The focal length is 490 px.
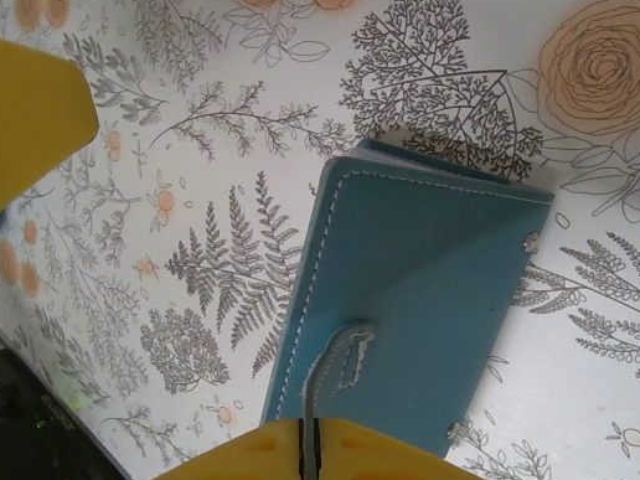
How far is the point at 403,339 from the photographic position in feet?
0.444

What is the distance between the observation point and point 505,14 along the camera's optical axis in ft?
0.528

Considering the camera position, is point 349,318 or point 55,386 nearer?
point 349,318

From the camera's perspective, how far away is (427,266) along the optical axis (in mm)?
129

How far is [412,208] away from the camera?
11.7 cm

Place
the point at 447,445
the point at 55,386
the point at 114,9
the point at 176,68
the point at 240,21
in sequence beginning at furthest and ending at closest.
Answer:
the point at 55,386
the point at 114,9
the point at 176,68
the point at 240,21
the point at 447,445

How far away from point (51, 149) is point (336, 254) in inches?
2.44

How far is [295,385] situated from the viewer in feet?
0.382

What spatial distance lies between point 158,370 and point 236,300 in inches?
3.42

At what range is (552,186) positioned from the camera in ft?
0.518

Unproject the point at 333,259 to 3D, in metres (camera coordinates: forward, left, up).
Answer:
(0.108, -0.003, -0.004)

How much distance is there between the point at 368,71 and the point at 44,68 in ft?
0.414

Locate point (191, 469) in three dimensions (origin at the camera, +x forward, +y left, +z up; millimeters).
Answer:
(68, 19, -34)

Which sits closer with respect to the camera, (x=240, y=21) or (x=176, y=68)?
(x=240, y=21)

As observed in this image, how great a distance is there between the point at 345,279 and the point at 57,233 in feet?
0.982

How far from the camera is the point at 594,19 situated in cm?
14.7

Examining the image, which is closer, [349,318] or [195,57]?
[349,318]

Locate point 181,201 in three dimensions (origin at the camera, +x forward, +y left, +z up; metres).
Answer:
(0.260, 0.075, 0.021)

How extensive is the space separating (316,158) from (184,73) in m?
0.094

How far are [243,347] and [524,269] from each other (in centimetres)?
14.3

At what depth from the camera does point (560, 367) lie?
0.528ft

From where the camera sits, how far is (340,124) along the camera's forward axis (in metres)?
0.200

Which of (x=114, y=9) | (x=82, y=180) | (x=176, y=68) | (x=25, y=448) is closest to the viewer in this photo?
(x=176, y=68)
